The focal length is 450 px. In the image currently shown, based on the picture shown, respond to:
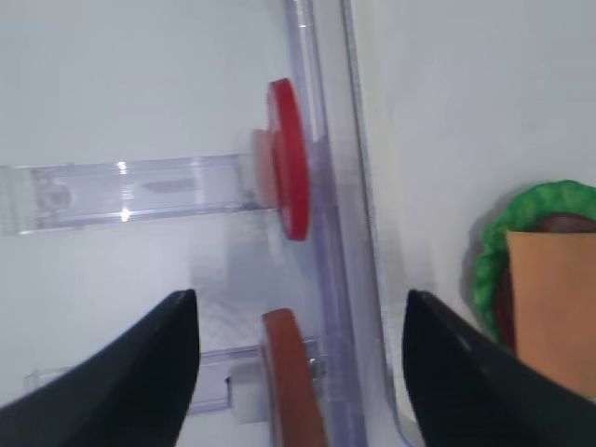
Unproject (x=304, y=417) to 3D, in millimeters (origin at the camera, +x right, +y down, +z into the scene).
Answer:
(2, 83, 178)

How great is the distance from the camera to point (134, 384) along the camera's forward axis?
0.077 m

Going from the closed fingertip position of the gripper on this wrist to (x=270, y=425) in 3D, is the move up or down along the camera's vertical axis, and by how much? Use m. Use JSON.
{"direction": "down", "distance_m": 0.077}

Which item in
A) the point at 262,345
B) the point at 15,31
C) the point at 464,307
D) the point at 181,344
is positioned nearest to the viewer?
the point at 181,344

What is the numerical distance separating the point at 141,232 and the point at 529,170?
24.6cm

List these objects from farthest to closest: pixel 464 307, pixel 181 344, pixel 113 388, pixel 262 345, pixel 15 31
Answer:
1. pixel 464 307
2. pixel 15 31
3. pixel 262 345
4. pixel 181 344
5. pixel 113 388

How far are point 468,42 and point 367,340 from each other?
20.0cm

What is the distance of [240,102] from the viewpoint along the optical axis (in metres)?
0.273

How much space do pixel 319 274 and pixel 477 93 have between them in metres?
0.154

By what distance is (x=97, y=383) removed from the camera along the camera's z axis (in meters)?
0.074

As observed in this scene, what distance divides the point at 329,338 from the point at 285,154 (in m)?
0.134

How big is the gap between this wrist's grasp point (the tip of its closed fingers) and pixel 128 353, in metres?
0.049

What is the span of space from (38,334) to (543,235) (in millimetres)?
279

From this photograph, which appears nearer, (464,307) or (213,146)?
(213,146)

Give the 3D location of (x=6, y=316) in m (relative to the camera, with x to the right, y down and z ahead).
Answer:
(-0.160, 0.061, 0.251)

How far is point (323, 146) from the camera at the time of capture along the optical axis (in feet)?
0.906

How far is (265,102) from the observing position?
276 millimetres

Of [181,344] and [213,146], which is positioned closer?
[181,344]

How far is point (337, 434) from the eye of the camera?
277 mm

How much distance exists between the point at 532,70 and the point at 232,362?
26.5 centimetres

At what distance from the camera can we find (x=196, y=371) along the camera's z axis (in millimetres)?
117

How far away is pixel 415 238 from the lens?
287 millimetres

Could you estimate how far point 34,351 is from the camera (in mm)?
252

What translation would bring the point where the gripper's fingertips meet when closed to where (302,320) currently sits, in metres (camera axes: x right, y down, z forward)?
(0.001, 0.043, 0.157)

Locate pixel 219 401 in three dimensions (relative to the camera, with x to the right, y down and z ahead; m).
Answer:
(-0.046, 0.114, 0.266)

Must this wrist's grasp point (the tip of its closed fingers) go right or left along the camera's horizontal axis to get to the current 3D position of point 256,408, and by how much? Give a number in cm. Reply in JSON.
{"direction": "left", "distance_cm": 2.2}

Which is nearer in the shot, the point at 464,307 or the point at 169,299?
the point at 169,299
